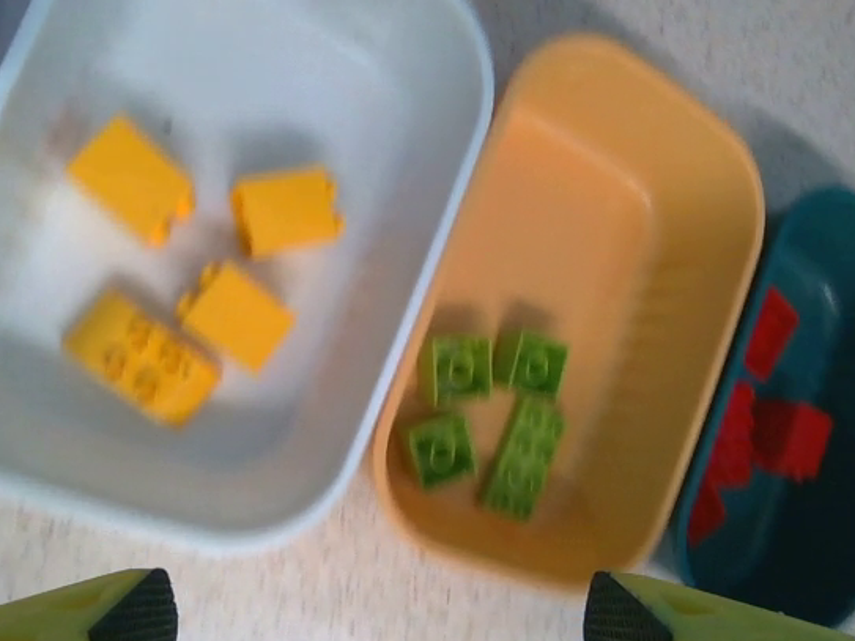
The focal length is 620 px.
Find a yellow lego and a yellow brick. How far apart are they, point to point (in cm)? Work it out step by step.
Yellow lego: at (122, 169), depth ≈ 23.7 cm
Yellow brick: at (240, 318), depth ≈ 25.6 cm
Offset across the image ≈ 7.1 cm
Depth offset = 25.6 - 23.7 = 1.9 cm
Total distance = √(offset across the image² + depth offset²) = √(7.1² + 1.9²) = 7.3 cm
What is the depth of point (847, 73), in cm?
41.6
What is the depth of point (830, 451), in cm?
39.8
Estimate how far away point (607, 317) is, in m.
0.357
